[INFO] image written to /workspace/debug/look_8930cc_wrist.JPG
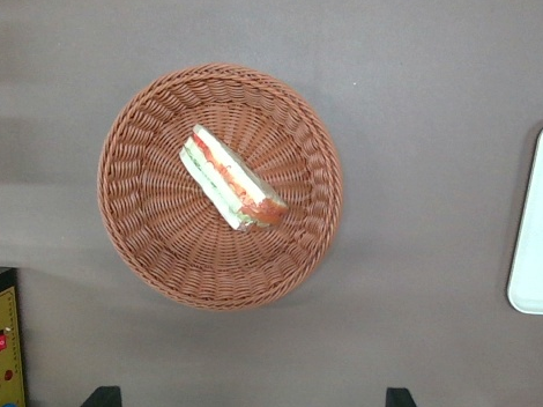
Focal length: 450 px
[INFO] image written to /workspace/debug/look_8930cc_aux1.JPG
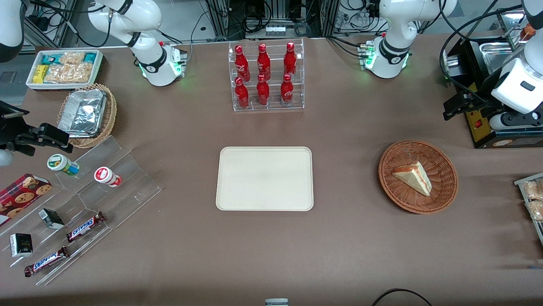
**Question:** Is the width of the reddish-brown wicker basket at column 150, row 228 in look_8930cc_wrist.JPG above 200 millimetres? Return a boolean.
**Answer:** true

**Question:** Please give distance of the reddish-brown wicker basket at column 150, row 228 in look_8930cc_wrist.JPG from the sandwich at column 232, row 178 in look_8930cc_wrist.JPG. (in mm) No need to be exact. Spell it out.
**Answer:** one hundred sixty-six millimetres

